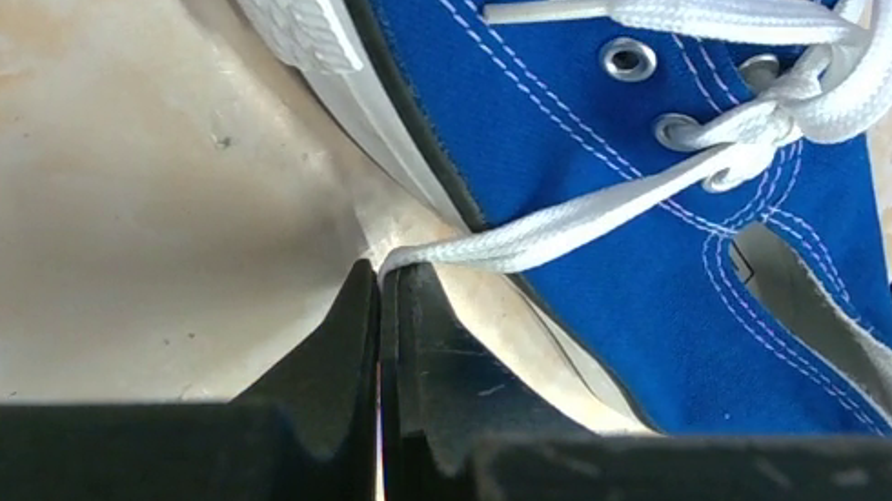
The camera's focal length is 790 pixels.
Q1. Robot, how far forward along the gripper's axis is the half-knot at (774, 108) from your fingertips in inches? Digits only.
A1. 0.3

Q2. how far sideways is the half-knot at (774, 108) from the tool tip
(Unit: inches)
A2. right: 2.4

